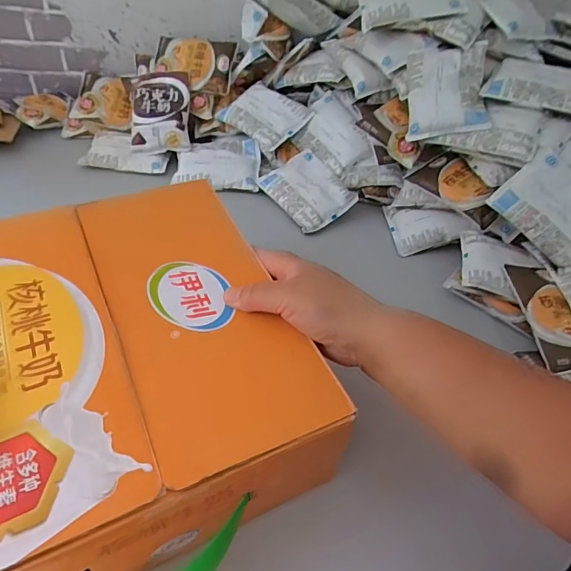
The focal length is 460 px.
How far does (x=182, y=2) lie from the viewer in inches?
28.89

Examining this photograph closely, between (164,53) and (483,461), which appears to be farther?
(164,53)

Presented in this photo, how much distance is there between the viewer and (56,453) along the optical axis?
284 mm

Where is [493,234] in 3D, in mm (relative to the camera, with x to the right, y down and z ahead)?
(260, -63, 574)

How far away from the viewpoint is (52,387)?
316mm

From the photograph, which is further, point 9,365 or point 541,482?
point 9,365

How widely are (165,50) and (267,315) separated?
21.42 inches

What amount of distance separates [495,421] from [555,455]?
3.7cm

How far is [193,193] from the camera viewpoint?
479 millimetres

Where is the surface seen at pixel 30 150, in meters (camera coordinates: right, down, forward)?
(-0.395, -0.209, 0.713)

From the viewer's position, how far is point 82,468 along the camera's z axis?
0.28m

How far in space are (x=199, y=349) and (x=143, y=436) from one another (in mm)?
77

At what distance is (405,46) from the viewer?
60.4cm

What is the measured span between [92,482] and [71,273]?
0.601ft

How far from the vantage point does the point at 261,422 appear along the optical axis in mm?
315

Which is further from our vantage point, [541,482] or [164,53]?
[164,53]

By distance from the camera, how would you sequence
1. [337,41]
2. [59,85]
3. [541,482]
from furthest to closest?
[59,85] → [337,41] → [541,482]

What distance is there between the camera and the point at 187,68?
70.1 centimetres

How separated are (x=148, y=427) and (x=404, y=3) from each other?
58.4cm

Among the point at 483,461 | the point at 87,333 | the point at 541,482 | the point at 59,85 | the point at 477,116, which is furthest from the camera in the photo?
the point at 59,85

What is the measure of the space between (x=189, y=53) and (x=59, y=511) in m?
0.66

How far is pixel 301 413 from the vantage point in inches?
12.62

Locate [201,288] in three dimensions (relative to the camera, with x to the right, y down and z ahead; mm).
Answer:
(-72, 3, 392)
